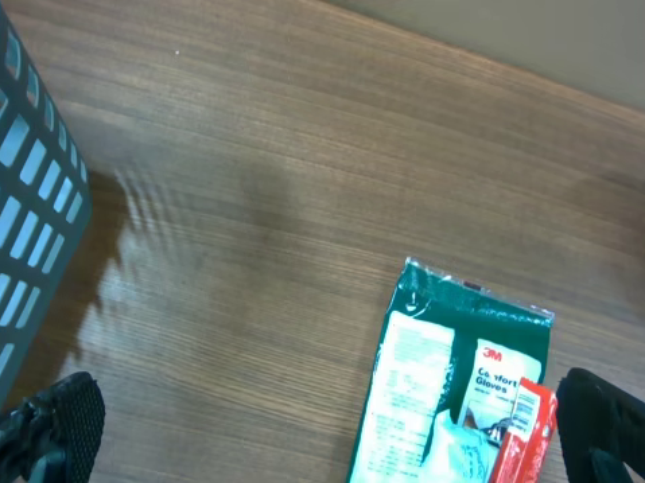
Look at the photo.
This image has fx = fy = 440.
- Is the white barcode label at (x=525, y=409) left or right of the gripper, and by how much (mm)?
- right: 151 mm
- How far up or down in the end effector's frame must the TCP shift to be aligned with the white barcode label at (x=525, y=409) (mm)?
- down: 192 mm
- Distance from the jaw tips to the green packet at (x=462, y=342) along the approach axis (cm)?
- 20.2 cm
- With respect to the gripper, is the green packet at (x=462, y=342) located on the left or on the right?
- right
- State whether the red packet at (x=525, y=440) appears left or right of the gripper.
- right
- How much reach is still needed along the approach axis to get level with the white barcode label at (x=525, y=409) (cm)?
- 17.4 cm
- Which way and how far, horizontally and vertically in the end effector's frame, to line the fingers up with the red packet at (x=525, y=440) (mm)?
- right: 148 mm, then down: 207 mm
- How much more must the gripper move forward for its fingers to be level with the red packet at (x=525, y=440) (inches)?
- 6.2 in
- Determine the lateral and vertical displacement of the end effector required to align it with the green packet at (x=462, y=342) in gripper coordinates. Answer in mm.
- right: 104 mm, then down: 150 mm
